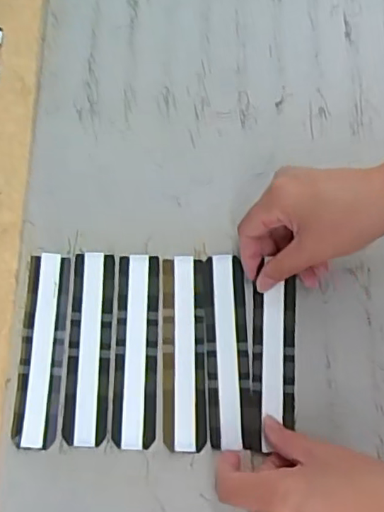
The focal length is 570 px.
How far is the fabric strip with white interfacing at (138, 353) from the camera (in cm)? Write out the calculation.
Opposite edges: (142, 255), (132, 449)
Real size ≈ 14.5 cm
Size in pixels = √((142 - 132)² + (449 - 255)²) = 194 px
Distance from the camera = focal length · real size / size in pixels = 570 · 14.5 / 194 = 42.6 cm
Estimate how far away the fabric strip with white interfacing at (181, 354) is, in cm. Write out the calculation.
Opposite edges: (184, 256), (184, 452)
Real size ≈ 14.6 cm
Size in pixels = 452 - 256 = 196 px
Distance from the camera = focal length · real size / size in pixels = 570 · 14.6 / 196 = 42.5 cm
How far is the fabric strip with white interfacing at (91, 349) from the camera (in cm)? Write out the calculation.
Opposite edges: (94, 252), (83, 447)
Real size ≈ 14.6 cm
Size in pixels = √((94 - 83)² + (447 - 252)²) = 195 px
Distance from the camera = focal length · real size / size in pixels = 570 · 14.6 / 195 = 42.7 cm
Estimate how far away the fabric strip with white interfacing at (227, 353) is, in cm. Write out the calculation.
Opposite edges: (224, 255), (237, 450)
Real size ≈ 14.5 cm
Size in pixels = √((237 - 224)² + (450 - 255)²) = 195 px
Distance from the camera = focal length · real size / size in pixels = 570 · 14.5 / 195 = 42.4 cm
